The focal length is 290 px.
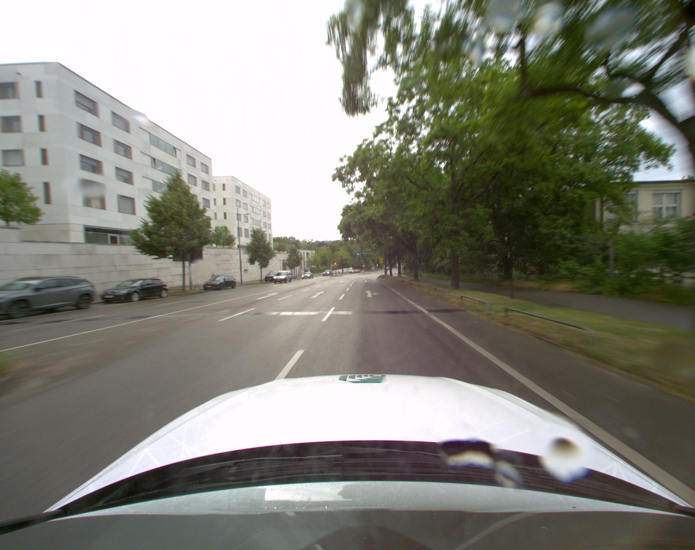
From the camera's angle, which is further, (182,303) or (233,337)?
(182,303)

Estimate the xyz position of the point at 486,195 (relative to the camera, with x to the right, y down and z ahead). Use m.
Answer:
(7.88, -4.43, 15.84)

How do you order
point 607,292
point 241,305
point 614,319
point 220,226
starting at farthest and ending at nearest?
point 220,226
point 241,305
point 607,292
point 614,319

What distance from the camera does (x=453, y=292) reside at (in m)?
14.6

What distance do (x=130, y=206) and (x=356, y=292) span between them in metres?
30.6

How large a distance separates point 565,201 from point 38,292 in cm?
2561

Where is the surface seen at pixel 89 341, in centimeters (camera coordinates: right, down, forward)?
(-608, 153, 712)

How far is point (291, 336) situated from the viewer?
6.95 m

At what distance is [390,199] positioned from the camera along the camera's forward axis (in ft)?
43.1

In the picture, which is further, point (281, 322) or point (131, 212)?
point (131, 212)

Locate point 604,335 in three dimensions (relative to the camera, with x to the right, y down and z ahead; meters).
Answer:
(4.57, 1.06, 4.98)

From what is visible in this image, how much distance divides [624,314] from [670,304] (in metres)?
2.24

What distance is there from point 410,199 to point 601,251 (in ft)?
30.6

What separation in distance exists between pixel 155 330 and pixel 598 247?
17.8 metres

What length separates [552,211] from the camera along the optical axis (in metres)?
16.0

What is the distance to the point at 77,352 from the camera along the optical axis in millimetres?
6035

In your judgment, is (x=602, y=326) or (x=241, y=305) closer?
(x=602, y=326)

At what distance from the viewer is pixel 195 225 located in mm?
23962

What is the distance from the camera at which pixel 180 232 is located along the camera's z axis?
22082 millimetres

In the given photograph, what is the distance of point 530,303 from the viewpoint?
10.4 m

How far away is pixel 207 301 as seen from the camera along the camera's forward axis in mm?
17597

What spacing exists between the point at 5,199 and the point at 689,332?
35565mm

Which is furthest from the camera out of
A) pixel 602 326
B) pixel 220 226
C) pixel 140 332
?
pixel 220 226
